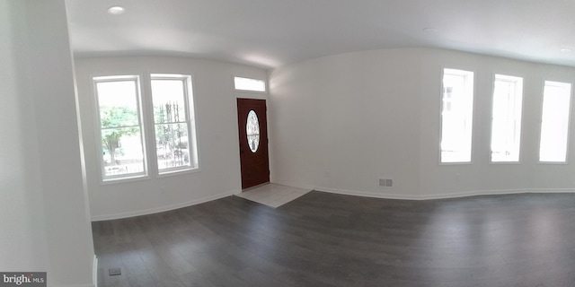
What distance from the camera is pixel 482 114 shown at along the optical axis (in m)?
4.54

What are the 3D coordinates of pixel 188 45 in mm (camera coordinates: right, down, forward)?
(-1559, -1545, 3711)

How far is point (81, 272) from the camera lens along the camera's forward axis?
205 cm

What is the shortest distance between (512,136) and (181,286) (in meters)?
6.47

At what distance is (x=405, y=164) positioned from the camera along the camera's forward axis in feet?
14.3

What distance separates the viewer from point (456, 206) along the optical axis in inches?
156

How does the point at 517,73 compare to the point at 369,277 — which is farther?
the point at 517,73

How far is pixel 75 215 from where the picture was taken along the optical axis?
2004mm

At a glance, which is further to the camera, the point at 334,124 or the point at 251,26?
the point at 334,124

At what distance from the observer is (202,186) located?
15.2 feet

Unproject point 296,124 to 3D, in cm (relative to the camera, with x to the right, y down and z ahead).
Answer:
(19, -44, 538)

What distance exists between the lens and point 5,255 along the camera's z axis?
1.13 metres

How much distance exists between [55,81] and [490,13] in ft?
14.5

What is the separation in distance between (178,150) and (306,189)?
9.07 ft

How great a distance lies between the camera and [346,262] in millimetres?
2424

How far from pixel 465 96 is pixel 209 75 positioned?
5019mm

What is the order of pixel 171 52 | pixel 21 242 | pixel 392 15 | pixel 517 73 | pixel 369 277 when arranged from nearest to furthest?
pixel 21 242
pixel 369 277
pixel 392 15
pixel 171 52
pixel 517 73

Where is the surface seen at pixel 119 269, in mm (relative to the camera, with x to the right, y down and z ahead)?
(-1753, 1314, 2459)

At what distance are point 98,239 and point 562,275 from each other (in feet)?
16.9

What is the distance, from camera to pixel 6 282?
1.13 m

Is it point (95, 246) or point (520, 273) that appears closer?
point (520, 273)

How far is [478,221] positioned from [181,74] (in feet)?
17.6

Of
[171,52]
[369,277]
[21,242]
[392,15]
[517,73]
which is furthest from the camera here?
[517,73]
